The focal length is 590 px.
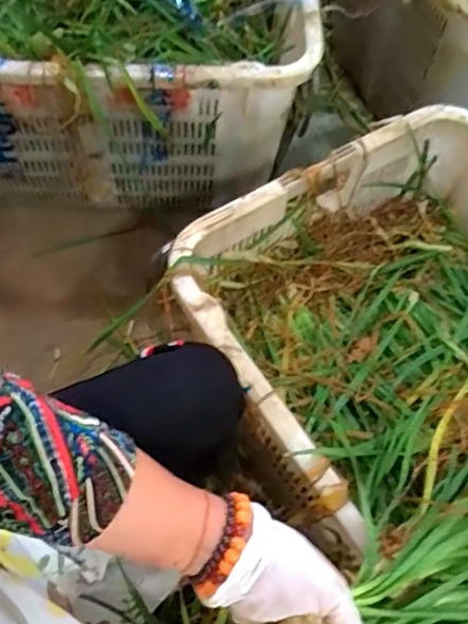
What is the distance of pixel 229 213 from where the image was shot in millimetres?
696

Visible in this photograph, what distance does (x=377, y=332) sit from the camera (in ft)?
2.528

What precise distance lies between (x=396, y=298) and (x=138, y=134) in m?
0.504

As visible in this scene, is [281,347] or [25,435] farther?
[281,347]

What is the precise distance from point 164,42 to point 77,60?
0.619 feet

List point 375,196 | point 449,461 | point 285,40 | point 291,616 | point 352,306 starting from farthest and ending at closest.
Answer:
1. point 285,40
2. point 375,196
3. point 352,306
4. point 449,461
5. point 291,616

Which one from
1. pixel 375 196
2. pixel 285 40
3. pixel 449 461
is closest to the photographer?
pixel 449 461

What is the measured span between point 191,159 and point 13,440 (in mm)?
786

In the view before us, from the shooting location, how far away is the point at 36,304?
106.5 cm

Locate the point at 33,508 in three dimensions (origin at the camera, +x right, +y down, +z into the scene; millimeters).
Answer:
(-112, 109, 321)

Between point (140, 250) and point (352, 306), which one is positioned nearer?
point (352, 306)

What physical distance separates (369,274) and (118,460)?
1.803 feet

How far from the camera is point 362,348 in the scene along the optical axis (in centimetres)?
75.4

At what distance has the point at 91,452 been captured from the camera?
0.335 m

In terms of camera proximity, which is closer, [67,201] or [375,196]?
[375,196]

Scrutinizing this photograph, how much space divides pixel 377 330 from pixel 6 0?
92.5 cm

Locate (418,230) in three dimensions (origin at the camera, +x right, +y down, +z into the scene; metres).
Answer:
(0.262, -0.117, 0.864)

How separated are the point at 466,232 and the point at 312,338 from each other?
0.998ft

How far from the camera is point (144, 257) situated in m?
1.069

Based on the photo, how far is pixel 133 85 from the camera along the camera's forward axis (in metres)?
0.841

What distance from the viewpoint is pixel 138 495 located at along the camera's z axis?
1.139 feet

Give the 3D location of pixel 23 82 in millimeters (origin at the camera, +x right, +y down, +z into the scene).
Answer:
(-312, -339, 849)

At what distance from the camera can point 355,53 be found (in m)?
1.320
